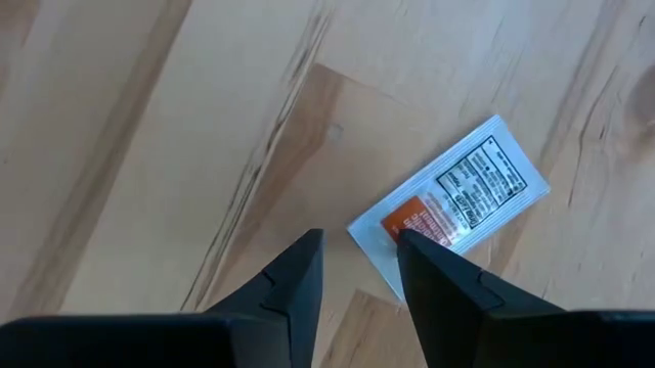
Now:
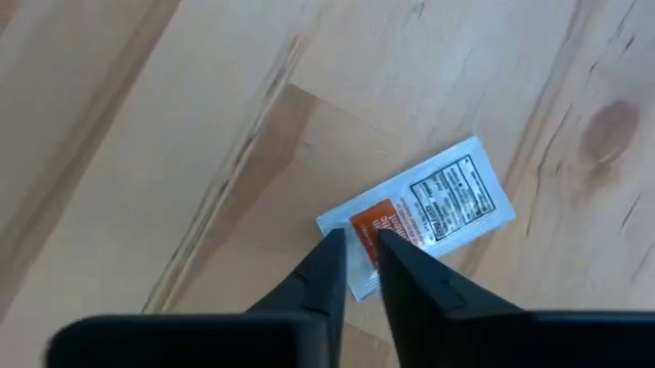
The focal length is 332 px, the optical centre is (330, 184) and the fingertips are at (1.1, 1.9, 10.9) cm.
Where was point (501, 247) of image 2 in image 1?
[541, 223]
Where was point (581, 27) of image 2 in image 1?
out of view
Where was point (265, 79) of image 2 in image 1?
[291, 60]
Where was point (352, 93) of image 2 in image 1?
[380, 69]
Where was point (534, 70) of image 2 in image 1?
[575, 28]
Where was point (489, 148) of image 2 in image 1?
[524, 120]
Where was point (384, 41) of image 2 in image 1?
[412, 10]
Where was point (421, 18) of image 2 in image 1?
out of view
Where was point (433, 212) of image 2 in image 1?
[464, 200]
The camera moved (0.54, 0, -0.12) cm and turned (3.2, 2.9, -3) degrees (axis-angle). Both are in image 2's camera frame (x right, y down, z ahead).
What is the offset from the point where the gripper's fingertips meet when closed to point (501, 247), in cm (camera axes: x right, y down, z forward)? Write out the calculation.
Match in image 1: (541, 223)
Lens distortion: small
With the camera's turn undone = (541, 223) rotated by (-3.2, -2.9, 3) degrees = (517, 251)
Disparity in x = 517 - 501 = 16 px
Pixels from centre = 517 - 330 = 187 px
Depth = (focal length * move right - pixels from centre * move ahead) / disparity = (332 * 0.54 - 187 * (-0.12)) / 16 = (179.28 - (-22.44)) / 16 = 201.72 / 16 = 12.6 cm
Right of the camera = (x - centre x) * depth / focal length = (501 - 330) * 12.6 / 332 = 6.5 cm
Down from the camera = (y - centre y) * depth / focal length = (247 - 184) * 12.6 / 332 = 2.4 cm
From the fingertips = (right, down, depth) - fingertips = (6.5, 2.4, 12.6) - (1.1, 1.9, 10.9) = (5.4, 0.5, 1.7) cm
Between the fingers? no
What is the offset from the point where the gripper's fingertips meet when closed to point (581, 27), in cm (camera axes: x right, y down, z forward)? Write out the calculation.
Match in image 1: out of view, so can't triangulate
Estimated depth ≈ 11.9 cm
Right of the camera = (x - centre x) * depth / focal length = (581 - 330) * 11.9 / 332 = 9.0 cm
Down from the camera = (y - centre y) * depth / focal length = (27 - 184) * 11.9 / 332 = -5.6 cm
From the fingertips = (right, down, depth) - fingertips = (9.0, -5.6, 11.9) - (1.1, 1.9, 10.9) = (7.9, -7.5, 1.0) cm
Between the fingers? no
